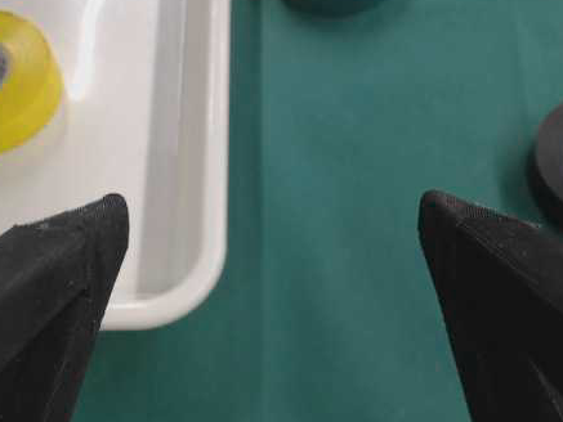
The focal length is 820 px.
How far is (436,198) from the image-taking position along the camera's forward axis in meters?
0.15

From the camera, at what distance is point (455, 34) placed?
413 millimetres

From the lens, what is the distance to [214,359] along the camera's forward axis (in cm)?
33.8

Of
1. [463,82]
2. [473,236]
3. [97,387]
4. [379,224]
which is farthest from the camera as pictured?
[463,82]

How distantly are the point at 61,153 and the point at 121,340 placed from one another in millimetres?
98

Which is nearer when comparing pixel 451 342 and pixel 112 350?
pixel 451 342

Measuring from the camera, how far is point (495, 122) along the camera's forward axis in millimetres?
388

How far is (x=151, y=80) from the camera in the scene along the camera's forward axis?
0.40 metres

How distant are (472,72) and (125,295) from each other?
0.649 ft

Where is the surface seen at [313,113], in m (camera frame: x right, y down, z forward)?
(0.015, -0.047, 0.393)

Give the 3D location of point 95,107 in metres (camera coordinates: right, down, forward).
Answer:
(-0.090, -0.051, 0.396)

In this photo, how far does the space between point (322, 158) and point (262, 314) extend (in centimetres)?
8.1

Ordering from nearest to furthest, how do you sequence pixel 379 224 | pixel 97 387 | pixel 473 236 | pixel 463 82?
pixel 473 236, pixel 97 387, pixel 379 224, pixel 463 82

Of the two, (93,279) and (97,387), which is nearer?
(93,279)

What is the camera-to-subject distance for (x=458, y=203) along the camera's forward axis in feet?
0.50

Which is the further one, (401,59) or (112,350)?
(401,59)

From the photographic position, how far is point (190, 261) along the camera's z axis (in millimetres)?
328

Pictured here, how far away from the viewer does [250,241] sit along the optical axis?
36.2 centimetres

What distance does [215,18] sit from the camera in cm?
36.8

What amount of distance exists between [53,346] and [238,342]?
0.21 meters

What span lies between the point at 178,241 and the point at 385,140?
0.11 meters

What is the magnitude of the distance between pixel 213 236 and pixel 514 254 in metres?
0.20

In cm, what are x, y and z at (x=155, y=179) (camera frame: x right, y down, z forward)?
(-5.8, -1.5, 37.6)
